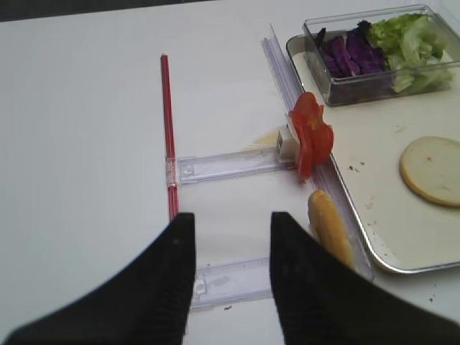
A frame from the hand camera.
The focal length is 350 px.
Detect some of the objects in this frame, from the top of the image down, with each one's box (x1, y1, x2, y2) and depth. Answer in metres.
- clear plastic container: [303, 5, 460, 106]; 0.457 m
- green lettuce: [368, 14, 453, 93]; 0.468 m
- purple cabbage: [317, 21, 385, 78]; 0.497 m
- beige tray: [286, 36, 460, 274]; 0.364 m
- red stick: [160, 54, 178, 220]; 0.400 m
- red tomato slice: [293, 92, 324, 118]; 0.415 m
- red tomato slice: [290, 111, 313, 181]; 0.375 m
- red tomato slice: [310, 124, 334, 165]; 0.378 m
- round flatbread: [400, 137, 460, 208]; 0.397 m
- round flatbread: [308, 190, 354, 268]; 0.272 m

